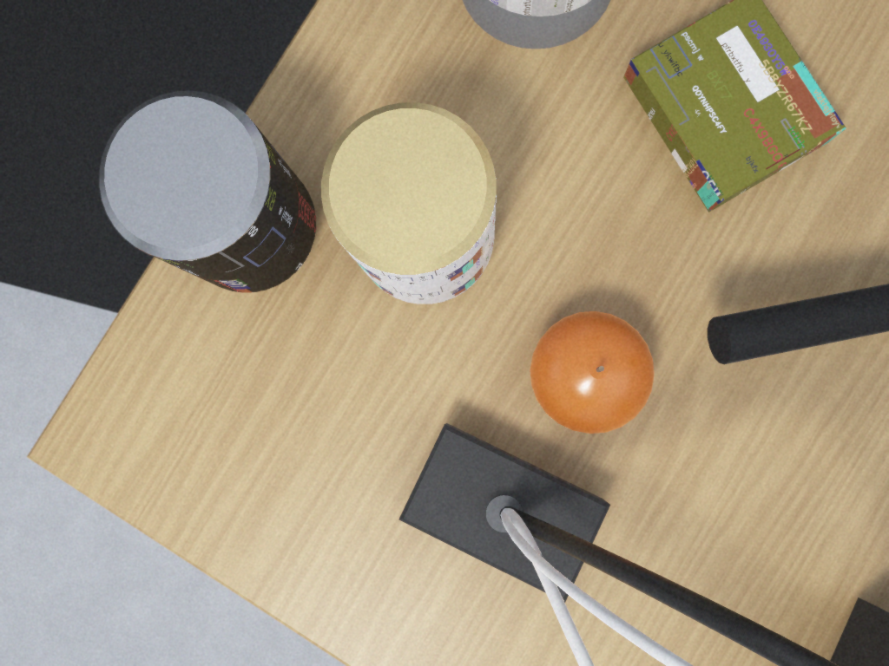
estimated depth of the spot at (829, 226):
46.1 centimeters
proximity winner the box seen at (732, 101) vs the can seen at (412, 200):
the can
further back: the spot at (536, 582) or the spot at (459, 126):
the spot at (536, 582)
